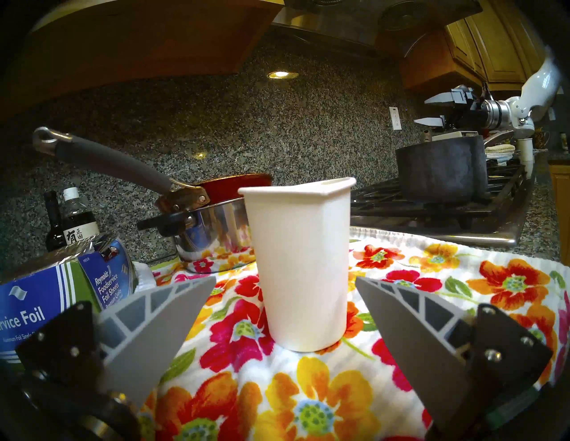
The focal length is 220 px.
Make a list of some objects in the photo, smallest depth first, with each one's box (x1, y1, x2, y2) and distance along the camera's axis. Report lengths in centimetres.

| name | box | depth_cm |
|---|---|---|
| white paper cup | [238, 177, 356, 352] | 11.1 |
| floral cloth | [139, 227, 570, 441] | 12.7 |
| black gas stove | [351, 159, 534, 247] | 22.9 |
| red frying pan | [33, 127, 272, 214] | 27.8 |
| black cooking pot | [396, 136, 488, 203] | 28.5 |
| stainless steel pot | [172, 198, 255, 273] | 31.0 |
| soy sauce bottle | [63, 187, 99, 245] | 34.2 |
| white wall outlet | [389, 107, 402, 130] | 96.4 |

